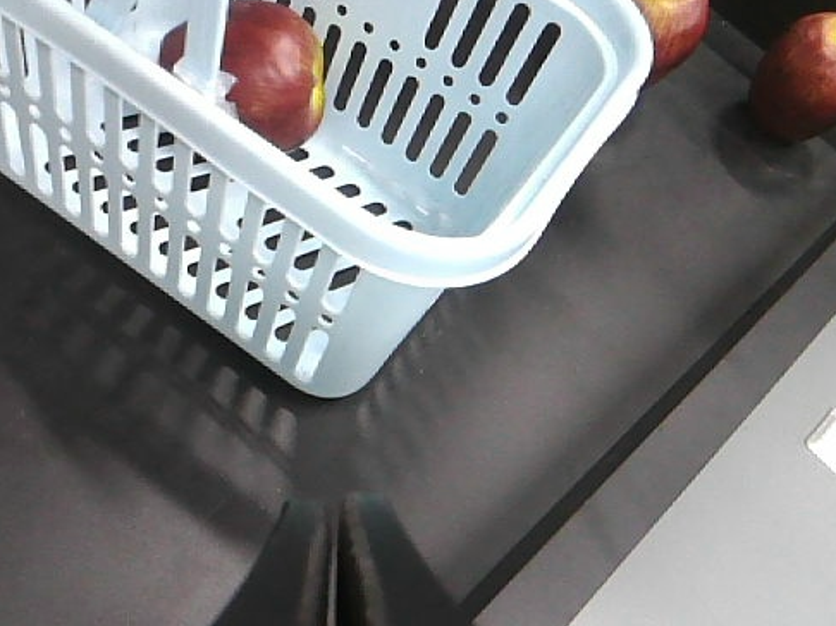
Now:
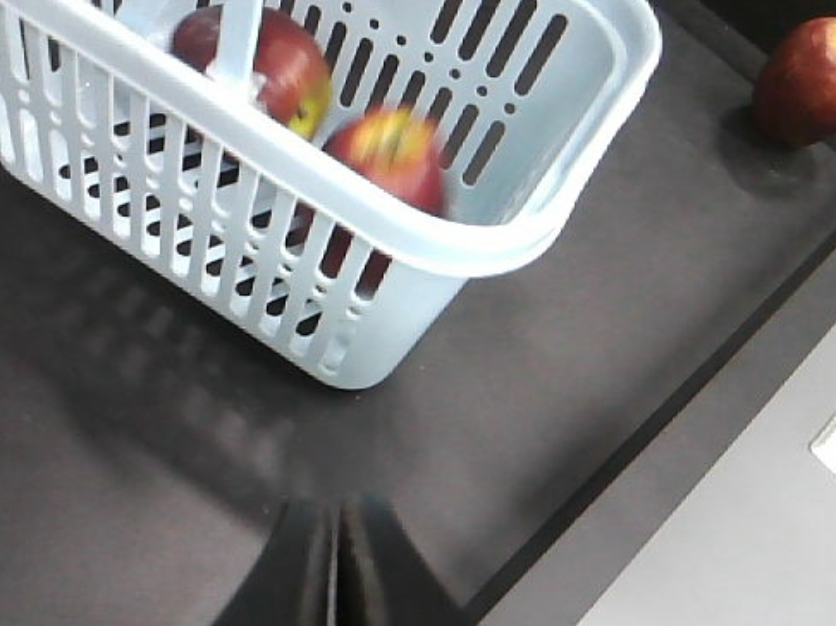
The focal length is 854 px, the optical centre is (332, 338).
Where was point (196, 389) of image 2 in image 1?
[175, 392]
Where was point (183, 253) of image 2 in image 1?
[163, 254]
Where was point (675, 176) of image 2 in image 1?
[665, 176]
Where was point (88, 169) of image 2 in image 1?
[68, 166]
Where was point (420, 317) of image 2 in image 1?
[400, 322]
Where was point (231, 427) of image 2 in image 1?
[208, 429]
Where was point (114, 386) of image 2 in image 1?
[90, 389]
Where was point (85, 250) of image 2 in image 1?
[66, 246]
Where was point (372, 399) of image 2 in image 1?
[354, 403]
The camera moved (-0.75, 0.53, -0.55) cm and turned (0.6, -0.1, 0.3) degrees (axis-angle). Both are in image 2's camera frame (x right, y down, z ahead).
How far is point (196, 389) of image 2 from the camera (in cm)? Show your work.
In image 1: (175, 392)
Lens distortion: small
With the camera's turn undone = (175, 392) rotated by (-0.6, 0.1, -0.3) degrees = (177, 402)
Disparity in x = 177 - 196 = -19 px
Pixels from centre = 177 - 332 = -155 px
Depth = (focal length × move right - pixels from centre × move ahead) / disparity = (854 × (-0.75) - (-155) × (-0.55)) / (-19) = (-640.5 - 85.25) / (-19) = -725.75 / (-19) = 38.2 cm
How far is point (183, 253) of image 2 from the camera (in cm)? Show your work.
In image 1: (163, 254)
Lens distortion: small
With the camera's turn undone = (163, 254) rotated by (-0.6, 0.1, -0.3) degrees = (164, 264)
Disparity in x = 164 - 183 = -19 px
Pixels from centre = 164 - 332 = -168 px
Depth = (focal length × move right - pixels from centre × move ahead) / disparity = (854 × (-0.75) - (-168) × (-0.55)) / (-19) = (-640.5 - 92.4) / (-19) = -732.9 / (-19) = 38.6 cm
